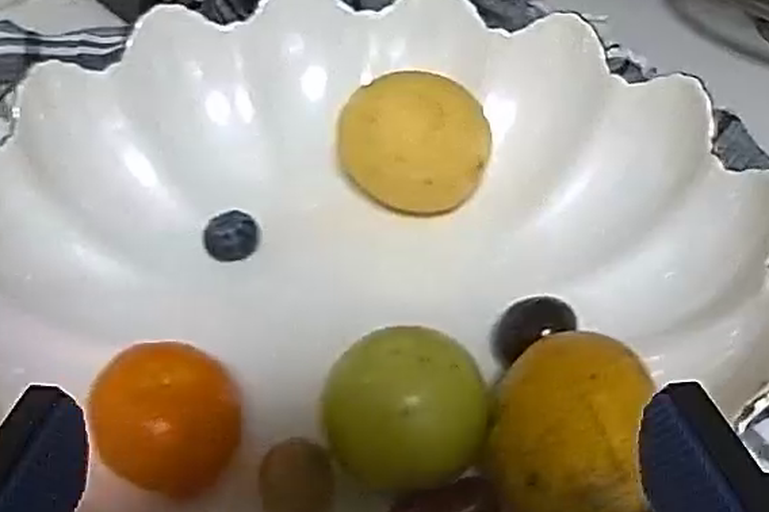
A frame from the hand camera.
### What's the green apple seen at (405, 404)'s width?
Approximately 4.6 cm.

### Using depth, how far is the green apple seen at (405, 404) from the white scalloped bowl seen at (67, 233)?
Approximately 15.4 cm.

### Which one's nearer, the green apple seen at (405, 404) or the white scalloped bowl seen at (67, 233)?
The green apple.

